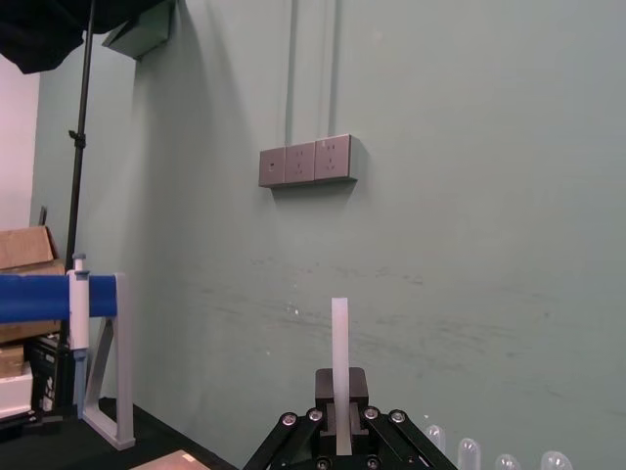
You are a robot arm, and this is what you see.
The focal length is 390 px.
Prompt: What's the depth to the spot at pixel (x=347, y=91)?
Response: About 82.8cm

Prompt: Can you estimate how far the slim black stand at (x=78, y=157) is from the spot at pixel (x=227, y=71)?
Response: About 47.6cm

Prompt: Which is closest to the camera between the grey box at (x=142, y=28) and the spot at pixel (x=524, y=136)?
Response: The spot at pixel (x=524, y=136)

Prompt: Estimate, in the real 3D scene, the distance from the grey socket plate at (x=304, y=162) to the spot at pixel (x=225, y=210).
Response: About 33.4cm

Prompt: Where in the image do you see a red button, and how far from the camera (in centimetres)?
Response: I can't spot any red button.

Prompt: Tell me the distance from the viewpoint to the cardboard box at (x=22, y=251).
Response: About 155.2cm

